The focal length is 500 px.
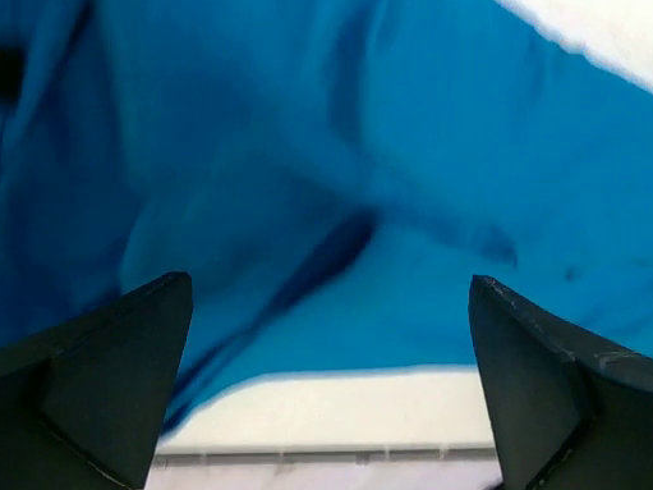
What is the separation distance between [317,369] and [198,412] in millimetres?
66

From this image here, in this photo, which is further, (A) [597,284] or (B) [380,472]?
(B) [380,472]

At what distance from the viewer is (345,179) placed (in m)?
0.20

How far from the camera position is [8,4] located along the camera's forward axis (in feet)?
0.43

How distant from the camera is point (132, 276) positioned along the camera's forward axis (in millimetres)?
196

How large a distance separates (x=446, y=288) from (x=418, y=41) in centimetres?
13.9

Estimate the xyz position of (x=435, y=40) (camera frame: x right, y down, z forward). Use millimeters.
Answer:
(40, -74, 178)

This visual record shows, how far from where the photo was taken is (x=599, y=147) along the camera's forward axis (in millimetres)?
246

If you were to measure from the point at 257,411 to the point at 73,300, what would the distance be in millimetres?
130

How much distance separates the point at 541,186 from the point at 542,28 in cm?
8.1

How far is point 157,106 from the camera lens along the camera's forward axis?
0.523 ft

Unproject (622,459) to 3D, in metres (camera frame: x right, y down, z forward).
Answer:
(0.039, 0.028, 0.065)

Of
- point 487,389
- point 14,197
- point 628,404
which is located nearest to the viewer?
point 628,404

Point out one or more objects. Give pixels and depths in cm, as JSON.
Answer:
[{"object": "t-shirt", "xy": [266, 109], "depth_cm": 17.3}]

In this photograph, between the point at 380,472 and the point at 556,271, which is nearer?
the point at 556,271

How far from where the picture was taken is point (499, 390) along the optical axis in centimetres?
11.8

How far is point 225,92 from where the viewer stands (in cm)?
16.4

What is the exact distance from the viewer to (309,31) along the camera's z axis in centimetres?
16.1
